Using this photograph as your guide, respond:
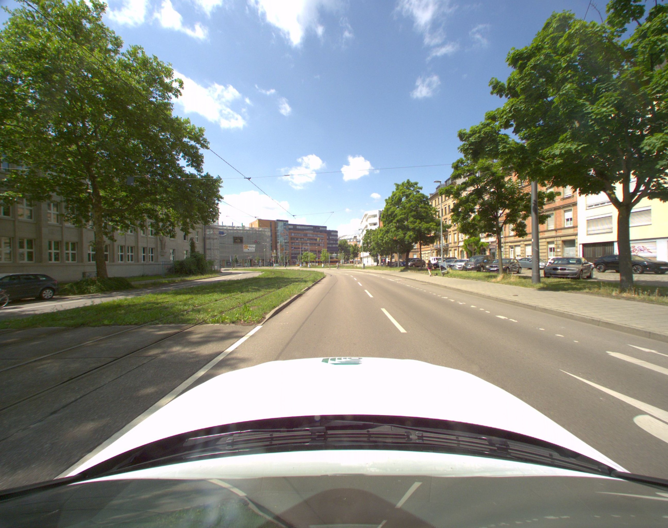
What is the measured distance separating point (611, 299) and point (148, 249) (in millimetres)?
43024

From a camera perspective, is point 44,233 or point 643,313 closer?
point 643,313

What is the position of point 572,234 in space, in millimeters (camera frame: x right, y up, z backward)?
(26528, 3128, -28380)

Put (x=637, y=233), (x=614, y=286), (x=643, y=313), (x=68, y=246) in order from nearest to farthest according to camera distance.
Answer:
1. (x=643, y=313)
2. (x=614, y=286)
3. (x=637, y=233)
4. (x=68, y=246)

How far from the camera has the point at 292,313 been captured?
7468 millimetres

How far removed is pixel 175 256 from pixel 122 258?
7.31 m

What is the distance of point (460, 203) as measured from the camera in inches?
648

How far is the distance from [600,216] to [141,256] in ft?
173

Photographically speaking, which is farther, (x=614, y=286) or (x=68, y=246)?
(x=68, y=246)

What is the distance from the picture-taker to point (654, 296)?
7.77 metres

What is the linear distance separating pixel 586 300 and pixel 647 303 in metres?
1.26

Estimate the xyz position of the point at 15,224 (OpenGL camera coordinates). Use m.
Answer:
(-25.71, 2.98, -19.90)

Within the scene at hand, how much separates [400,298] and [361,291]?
2903 mm

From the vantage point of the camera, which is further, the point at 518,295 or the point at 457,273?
the point at 457,273

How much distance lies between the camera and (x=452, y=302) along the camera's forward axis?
9.40m

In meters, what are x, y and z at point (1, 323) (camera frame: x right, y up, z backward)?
(-8.93, -1.60, -6.61)

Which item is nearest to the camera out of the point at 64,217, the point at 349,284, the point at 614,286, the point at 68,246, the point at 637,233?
the point at 614,286

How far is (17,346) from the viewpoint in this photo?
470cm

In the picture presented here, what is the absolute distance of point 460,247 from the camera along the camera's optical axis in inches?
2126

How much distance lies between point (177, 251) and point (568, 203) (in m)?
52.7

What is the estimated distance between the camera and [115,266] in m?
28.2

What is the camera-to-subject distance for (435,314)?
7354 millimetres

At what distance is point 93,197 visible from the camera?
16.9 metres
